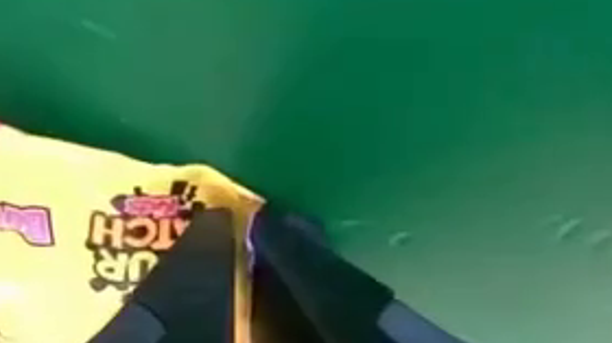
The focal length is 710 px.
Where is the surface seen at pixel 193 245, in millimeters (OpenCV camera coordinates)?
(-14, 9, 87)

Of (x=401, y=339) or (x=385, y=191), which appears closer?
(x=401, y=339)

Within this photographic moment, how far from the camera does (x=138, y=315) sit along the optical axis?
0.225 ft

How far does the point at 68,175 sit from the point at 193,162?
18 mm

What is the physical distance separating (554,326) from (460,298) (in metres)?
0.01

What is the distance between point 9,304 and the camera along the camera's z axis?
105 mm

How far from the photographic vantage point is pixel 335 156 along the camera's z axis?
0.09m

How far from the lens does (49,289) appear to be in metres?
0.10

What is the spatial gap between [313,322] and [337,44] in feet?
0.10

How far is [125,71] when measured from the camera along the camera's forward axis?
0.10 metres

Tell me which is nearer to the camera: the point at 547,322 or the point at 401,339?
the point at 401,339

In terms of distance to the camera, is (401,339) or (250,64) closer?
(401,339)

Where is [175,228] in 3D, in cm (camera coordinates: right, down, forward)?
(-1.8, 0.8, 9.9)

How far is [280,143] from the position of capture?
9.5 cm

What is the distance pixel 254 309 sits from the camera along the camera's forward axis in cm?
9.6

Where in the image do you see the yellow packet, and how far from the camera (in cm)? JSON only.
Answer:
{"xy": [42, 258], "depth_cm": 10.1}

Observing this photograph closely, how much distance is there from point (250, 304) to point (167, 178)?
0.068ft

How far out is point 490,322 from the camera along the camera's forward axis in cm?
10.1
